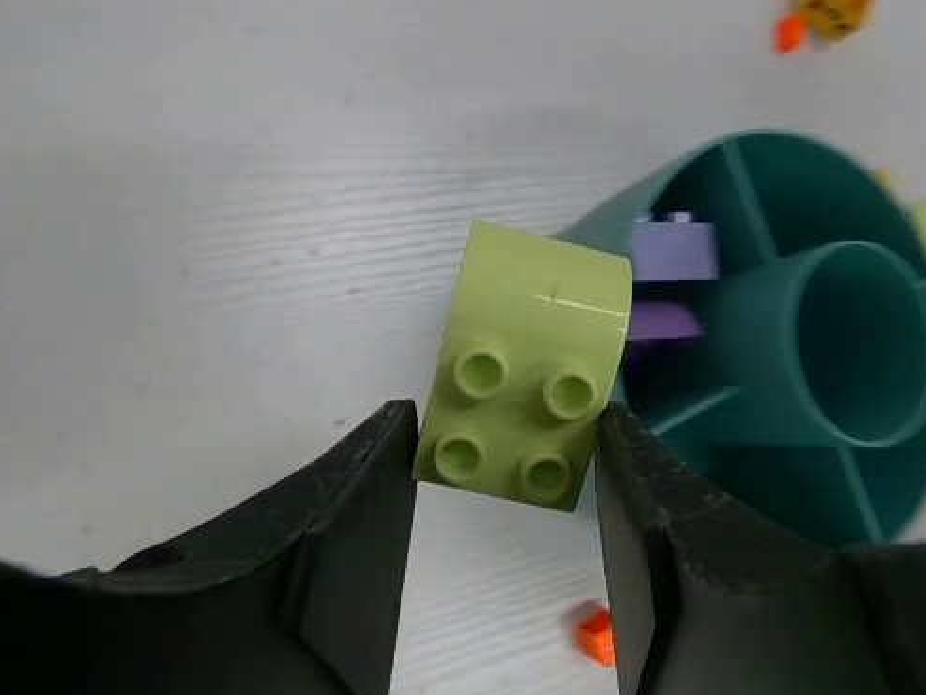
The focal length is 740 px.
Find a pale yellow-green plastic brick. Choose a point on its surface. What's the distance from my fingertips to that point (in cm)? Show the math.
Where the fingertips would meet: pixel (502, 417), depth: about 14.9 cm
Pale yellow-green plastic brick: pixel (540, 305), depth: about 13.5 cm
Forward = object depth - fingertip depth = 13.5 - 14.9 = -1.4 cm
Right of the fingertips: about 0.7 cm
Down from the fingertips: about -2.2 cm
Total distance = sqrt(forward^2 + right^2 + down^2) = sqrt((-1.4)^2 + 0.7^2 + (-2.2)^2) = 2.7 cm
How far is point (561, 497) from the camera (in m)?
0.142
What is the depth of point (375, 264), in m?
0.280
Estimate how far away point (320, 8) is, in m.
0.282
